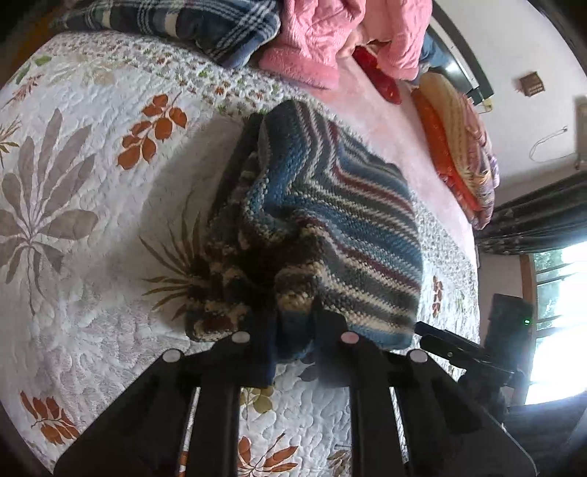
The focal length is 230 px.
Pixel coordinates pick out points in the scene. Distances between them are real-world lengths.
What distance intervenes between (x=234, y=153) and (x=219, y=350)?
8.28 inches

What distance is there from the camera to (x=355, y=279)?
17.0 centimetres

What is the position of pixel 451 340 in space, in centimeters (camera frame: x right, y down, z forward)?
(21.5, 13.6, 23.3)

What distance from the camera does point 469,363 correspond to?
0.507ft

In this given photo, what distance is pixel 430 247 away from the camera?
48.3 cm

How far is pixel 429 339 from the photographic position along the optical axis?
0.196 m

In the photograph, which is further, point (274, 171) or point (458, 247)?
point (458, 247)

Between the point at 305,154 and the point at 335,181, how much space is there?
4.2 centimetres

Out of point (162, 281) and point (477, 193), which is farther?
point (477, 193)

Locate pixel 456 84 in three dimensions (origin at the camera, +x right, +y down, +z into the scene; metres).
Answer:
(1.193, -1.152, 1.023)

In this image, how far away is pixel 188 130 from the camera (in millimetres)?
198

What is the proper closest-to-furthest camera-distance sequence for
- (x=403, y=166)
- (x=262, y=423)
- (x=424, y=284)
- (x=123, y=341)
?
(x=123, y=341), (x=262, y=423), (x=424, y=284), (x=403, y=166)

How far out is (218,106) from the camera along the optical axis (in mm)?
225

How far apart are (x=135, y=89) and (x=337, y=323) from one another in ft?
0.968

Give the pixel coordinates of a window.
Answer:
(558, 312)

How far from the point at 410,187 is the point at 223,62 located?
475 millimetres

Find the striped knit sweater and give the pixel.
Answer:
(330, 220)

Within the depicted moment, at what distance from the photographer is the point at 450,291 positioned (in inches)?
20.24

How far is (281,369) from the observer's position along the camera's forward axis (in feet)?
0.665
